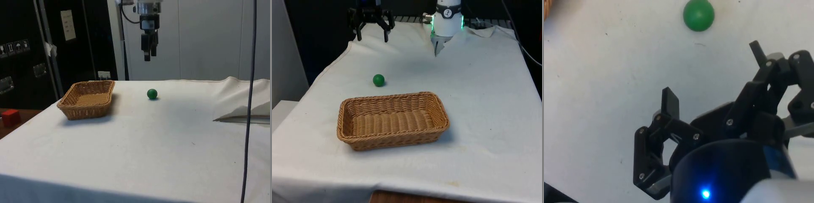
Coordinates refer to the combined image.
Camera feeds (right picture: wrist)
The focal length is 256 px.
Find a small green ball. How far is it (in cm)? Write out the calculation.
Pixel: (698, 14)
Opposite edges: (683, 16), (714, 16)
Size in the image = 714 − 683 = 31 px
Physical size ≈ 4.2 cm
Depth = focal length × physical size ÷ size in the image = 256 × 4.2 ÷ 31 = 34.7 cm
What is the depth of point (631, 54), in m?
0.425
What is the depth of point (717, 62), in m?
0.430
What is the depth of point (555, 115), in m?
0.517
